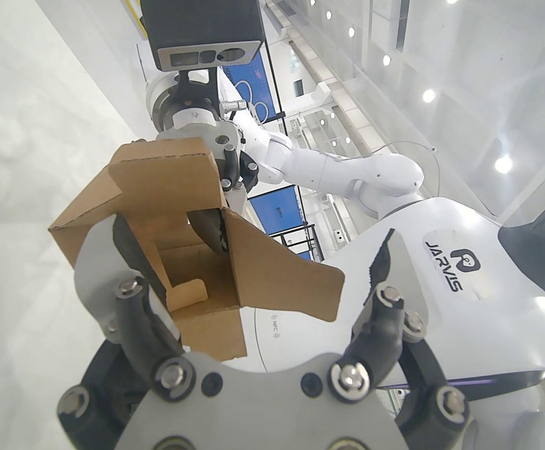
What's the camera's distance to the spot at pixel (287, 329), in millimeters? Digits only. 411
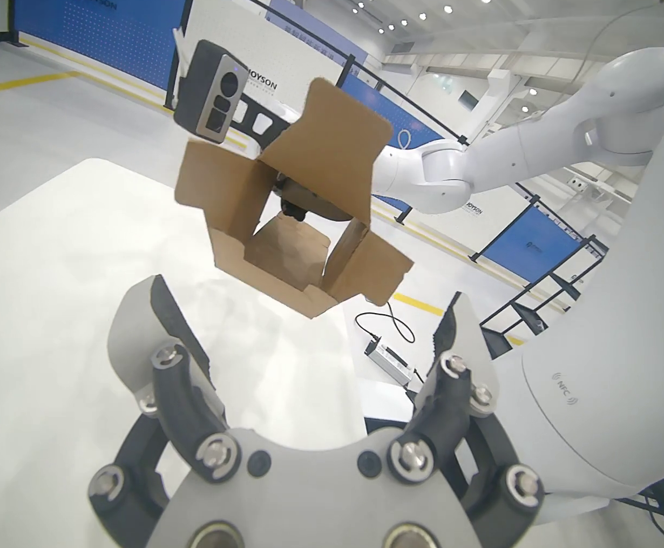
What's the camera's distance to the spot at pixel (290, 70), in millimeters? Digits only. 2343
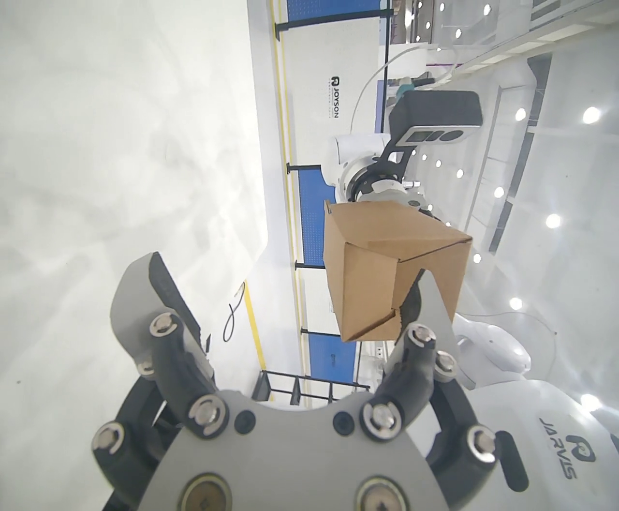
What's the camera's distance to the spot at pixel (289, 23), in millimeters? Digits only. 2282
